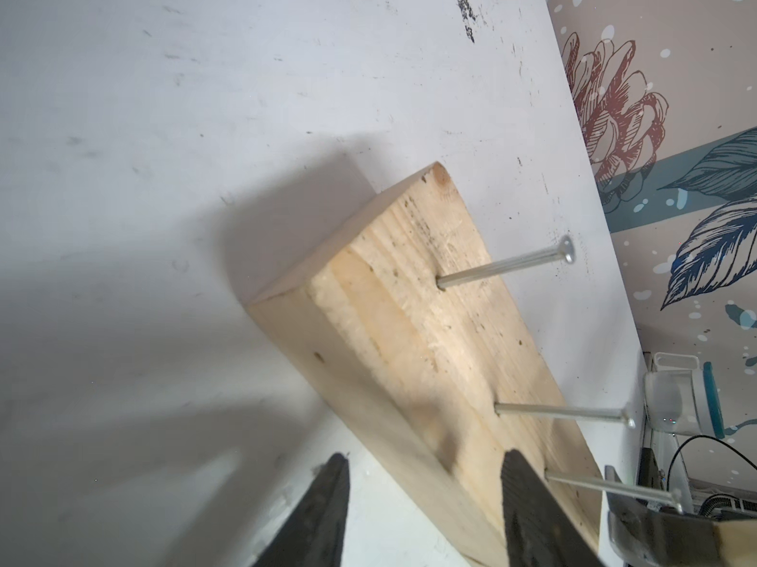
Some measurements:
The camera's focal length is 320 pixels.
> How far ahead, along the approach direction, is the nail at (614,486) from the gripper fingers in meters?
~0.019 m
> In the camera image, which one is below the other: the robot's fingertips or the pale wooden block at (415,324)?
the robot's fingertips
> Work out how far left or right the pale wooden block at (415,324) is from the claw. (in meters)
left 0.003 m
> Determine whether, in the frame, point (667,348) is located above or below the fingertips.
above
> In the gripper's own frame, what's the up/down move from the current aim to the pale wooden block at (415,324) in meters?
up 0.031 m
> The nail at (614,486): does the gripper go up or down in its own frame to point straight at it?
down
